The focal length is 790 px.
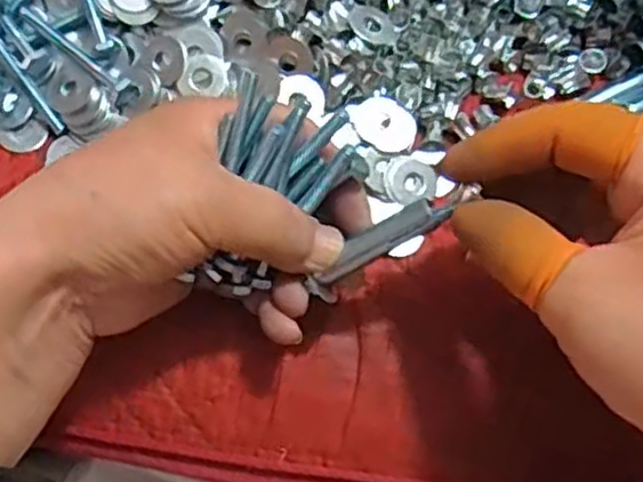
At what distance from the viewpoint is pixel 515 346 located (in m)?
0.311

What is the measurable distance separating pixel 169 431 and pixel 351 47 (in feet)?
0.574

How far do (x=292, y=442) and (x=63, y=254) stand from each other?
12.3 cm

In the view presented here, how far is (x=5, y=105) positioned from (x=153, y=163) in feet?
0.381

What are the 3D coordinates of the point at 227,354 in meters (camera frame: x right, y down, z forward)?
(-0.037, 0.045, 0.312)

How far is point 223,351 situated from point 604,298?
14.9 centimetres

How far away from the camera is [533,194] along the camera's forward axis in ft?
0.929

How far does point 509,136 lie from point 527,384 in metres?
0.107

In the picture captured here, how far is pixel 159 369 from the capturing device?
0.312 meters

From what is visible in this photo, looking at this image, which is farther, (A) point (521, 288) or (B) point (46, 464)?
(B) point (46, 464)

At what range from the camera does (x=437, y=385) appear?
312mm

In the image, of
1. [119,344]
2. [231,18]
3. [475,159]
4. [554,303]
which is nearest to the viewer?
[554,303]

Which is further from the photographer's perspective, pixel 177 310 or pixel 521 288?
pixel 177 310

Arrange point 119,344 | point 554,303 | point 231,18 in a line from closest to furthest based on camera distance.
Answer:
point 554,303 → point 119,344 → point 231,18

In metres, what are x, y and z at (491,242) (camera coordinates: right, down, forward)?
(0.054, 0.001, 0.253)

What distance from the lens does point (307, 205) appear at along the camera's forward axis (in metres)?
0.284

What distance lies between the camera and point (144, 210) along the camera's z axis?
0.813 ft

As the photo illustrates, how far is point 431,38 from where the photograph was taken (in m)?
0.344

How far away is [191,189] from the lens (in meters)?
0.256

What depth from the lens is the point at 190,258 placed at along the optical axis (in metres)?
0.257

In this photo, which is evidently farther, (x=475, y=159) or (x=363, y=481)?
(x=363, y=481)

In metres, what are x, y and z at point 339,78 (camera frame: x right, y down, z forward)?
(0.008, -0.069, 0.337)
